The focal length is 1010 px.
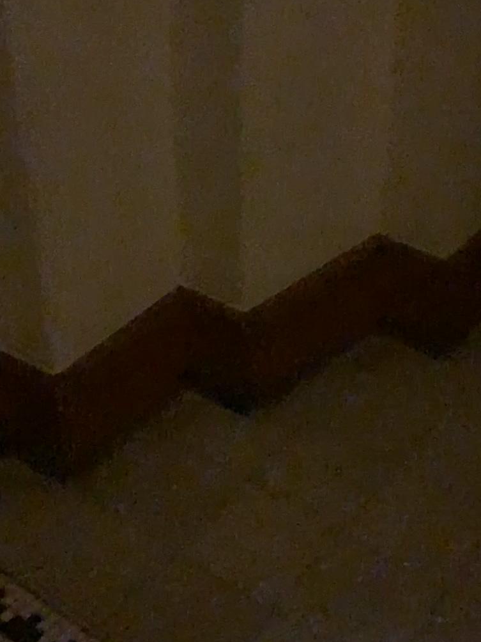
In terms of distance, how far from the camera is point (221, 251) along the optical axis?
1.85 m

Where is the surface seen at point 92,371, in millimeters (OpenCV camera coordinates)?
(-268, 90, 1841)

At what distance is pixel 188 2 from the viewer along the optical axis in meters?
1.63

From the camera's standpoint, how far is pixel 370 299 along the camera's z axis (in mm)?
2175

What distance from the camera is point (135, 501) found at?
183cm

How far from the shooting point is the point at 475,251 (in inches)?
82.9

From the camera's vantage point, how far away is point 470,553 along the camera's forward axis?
1729 millimetres

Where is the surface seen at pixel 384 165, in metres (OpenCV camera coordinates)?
(0.29, -0.31, 2.02)

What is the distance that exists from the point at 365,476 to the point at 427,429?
0.18 meters

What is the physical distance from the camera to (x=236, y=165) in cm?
174

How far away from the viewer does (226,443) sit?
194cm

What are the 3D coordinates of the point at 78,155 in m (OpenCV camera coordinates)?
(-0.26, -0.26, 1.61)

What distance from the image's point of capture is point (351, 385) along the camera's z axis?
6.80ft
